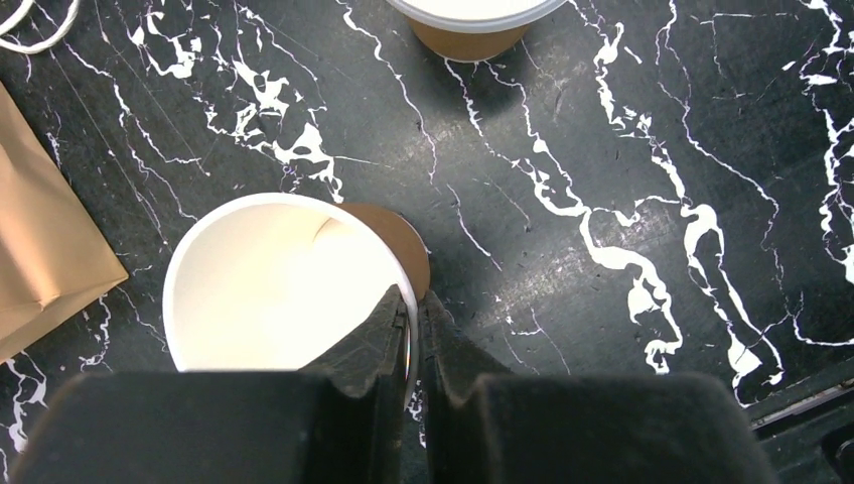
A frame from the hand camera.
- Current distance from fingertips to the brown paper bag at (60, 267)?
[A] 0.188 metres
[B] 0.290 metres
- A
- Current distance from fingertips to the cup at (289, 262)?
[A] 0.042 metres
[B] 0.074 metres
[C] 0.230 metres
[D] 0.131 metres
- B
